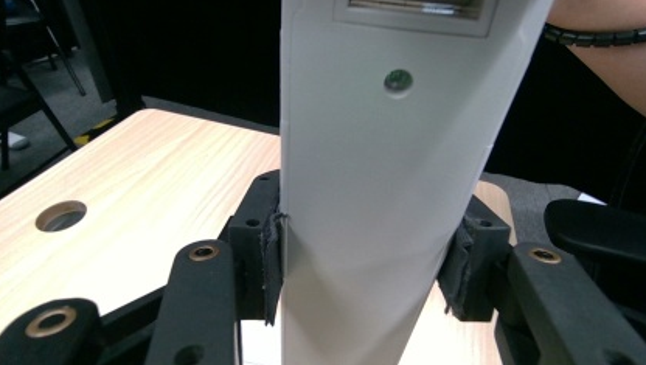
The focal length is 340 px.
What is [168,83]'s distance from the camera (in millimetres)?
1383

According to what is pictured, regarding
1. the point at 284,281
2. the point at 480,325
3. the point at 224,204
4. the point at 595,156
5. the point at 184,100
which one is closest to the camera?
the point at 284,281

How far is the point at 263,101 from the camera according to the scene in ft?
4.222

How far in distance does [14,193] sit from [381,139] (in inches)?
20.58

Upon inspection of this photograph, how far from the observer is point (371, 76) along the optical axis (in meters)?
0.059

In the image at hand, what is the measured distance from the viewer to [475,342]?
0.304 metres

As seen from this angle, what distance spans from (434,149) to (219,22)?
1.274 metres

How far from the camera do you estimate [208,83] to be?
51.77 inches

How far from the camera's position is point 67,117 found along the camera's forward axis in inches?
64.97

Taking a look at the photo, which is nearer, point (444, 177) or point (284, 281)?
point (444, 177)

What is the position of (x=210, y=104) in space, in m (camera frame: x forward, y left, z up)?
(1.391, 0.464, 0.320)

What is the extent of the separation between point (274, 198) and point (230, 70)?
4.179 feet

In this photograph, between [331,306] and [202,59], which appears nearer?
[331,306]

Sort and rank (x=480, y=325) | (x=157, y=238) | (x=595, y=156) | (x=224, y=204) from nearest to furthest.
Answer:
(x=480, y=325)
(x=157, y=238)
(x=224, y=204)
(x=595, y=156)

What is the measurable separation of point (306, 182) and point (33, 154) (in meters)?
1.824

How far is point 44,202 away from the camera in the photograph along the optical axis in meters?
0.404

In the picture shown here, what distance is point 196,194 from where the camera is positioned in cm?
42.8

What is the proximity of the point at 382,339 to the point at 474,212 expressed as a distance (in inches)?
1.90

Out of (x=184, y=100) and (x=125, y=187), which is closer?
(x=125, y=187)

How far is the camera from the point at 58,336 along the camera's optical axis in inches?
2.11

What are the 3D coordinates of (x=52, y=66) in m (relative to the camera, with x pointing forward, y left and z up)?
(2.049, 1.649, 0.709)

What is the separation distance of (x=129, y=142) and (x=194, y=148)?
0.101 metres

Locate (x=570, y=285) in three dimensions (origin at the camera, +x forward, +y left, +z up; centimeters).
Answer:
(6.2, -4.6, -1.9)
